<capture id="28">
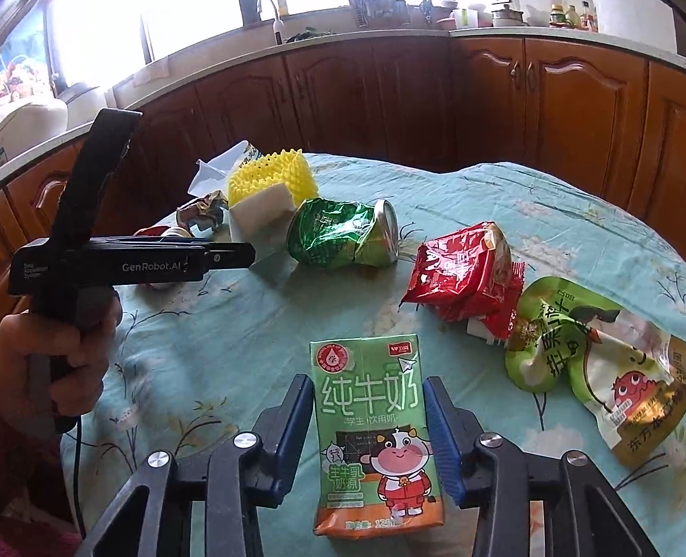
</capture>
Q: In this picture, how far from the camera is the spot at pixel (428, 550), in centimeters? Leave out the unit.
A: 8.6
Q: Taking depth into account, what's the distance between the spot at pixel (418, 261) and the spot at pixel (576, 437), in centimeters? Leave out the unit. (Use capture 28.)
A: 14.4
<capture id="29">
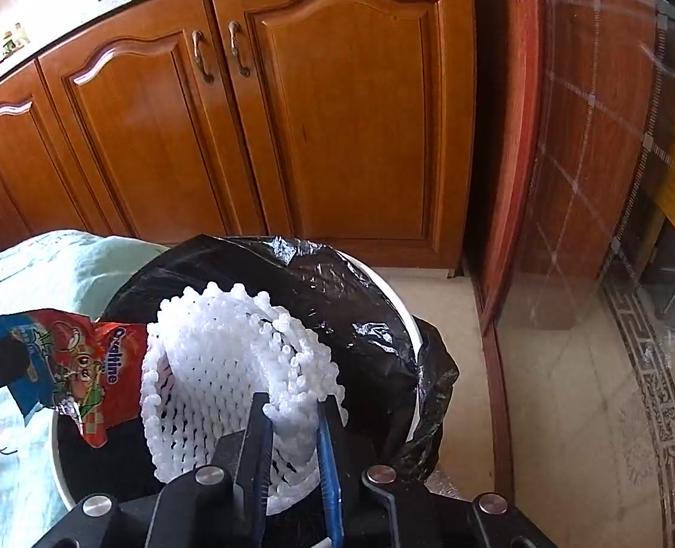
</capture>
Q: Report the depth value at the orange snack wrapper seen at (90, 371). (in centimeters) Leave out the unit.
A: 12.1
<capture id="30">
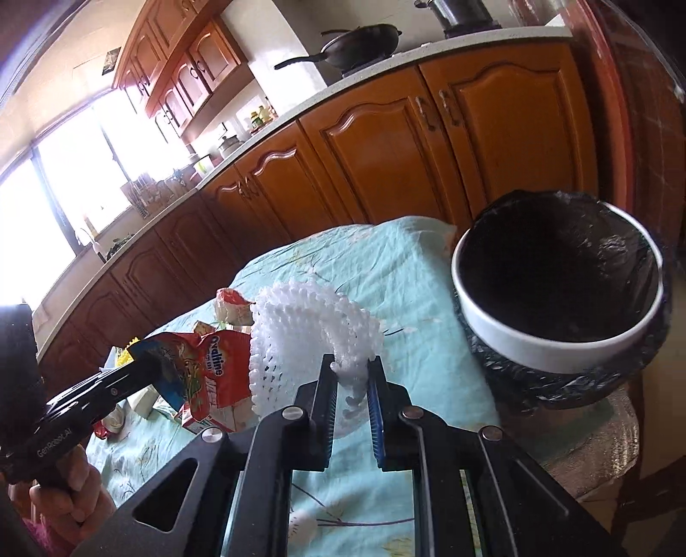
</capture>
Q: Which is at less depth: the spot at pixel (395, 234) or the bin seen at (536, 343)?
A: bin seen at (536, 343)
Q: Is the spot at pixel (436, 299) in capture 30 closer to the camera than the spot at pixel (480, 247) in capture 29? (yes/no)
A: yes
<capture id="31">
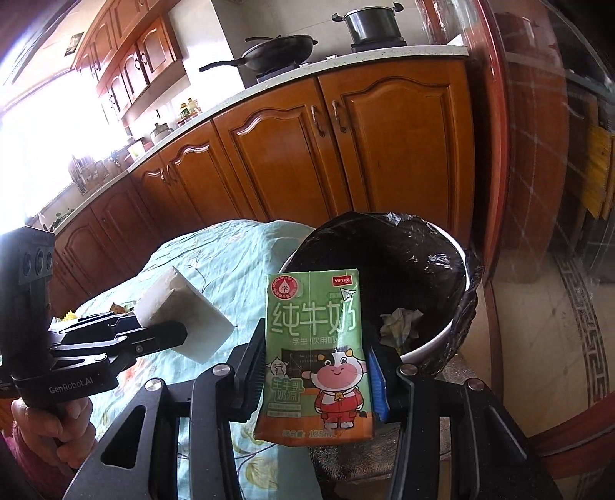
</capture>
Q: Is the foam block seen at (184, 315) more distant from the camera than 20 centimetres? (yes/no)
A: no
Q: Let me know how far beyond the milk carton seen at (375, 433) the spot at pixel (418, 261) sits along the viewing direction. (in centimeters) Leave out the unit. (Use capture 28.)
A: 10.0
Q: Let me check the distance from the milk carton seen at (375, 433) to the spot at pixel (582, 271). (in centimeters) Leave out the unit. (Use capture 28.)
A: 21.9
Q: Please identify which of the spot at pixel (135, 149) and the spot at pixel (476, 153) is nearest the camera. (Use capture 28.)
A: spot at pixel (135, 149)
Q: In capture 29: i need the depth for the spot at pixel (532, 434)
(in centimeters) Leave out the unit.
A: 46.0
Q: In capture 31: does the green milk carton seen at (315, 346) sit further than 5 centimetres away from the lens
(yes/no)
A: yes
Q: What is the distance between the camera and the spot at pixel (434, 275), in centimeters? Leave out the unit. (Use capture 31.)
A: 26.0
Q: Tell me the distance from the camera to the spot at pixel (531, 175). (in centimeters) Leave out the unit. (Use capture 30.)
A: 57.5
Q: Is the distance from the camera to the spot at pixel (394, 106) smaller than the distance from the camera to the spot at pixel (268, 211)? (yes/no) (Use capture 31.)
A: yes
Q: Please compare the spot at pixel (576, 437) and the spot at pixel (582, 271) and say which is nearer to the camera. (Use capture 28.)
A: spot at pixel (576, 437)
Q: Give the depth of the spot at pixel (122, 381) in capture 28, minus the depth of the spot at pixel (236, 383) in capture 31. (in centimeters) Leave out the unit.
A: 12.0
